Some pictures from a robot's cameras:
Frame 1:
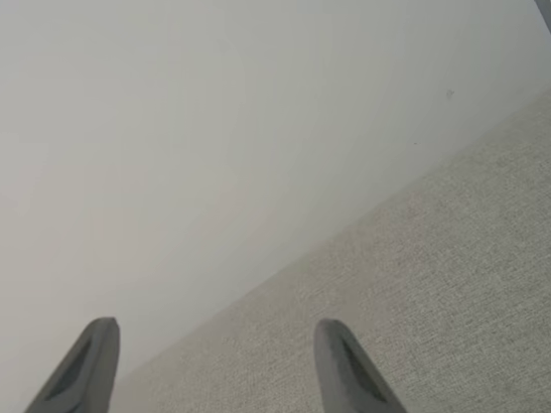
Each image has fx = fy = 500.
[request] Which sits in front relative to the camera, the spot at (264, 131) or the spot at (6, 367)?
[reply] the spot at (264, 131)
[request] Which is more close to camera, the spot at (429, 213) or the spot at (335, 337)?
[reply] the spot at (335, 337)
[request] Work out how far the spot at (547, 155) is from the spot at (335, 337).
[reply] 10 inches
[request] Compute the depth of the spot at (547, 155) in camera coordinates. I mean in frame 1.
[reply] 12 inches
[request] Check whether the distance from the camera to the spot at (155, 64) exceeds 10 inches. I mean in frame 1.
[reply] yes
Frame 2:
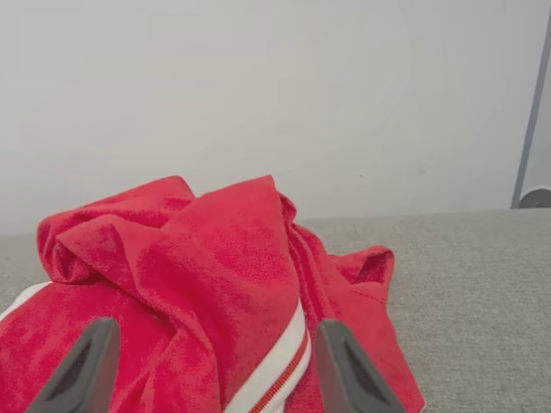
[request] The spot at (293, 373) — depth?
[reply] 7 inches
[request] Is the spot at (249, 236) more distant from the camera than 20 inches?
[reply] no
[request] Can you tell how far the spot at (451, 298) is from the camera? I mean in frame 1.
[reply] 10 inches
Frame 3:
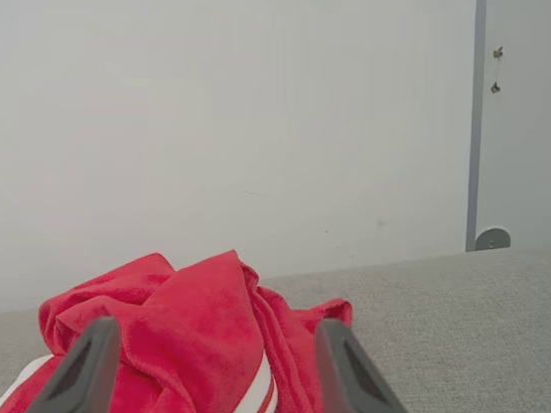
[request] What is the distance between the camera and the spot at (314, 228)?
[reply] 25 inches
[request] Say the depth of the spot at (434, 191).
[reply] 24 inches
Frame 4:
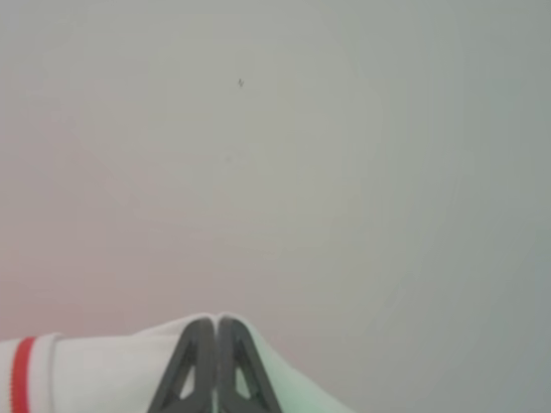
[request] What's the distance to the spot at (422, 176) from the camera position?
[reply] 10 inches
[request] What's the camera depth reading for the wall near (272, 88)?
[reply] 11 inches
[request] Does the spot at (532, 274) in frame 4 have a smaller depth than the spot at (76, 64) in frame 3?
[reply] yes
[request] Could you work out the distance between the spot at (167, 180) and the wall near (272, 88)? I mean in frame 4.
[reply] 3 inches
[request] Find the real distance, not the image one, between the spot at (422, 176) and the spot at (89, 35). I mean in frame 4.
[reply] 7 inches
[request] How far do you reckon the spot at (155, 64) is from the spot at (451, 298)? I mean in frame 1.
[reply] 15 inches
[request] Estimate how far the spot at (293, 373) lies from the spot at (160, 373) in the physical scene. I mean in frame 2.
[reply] 2 inches
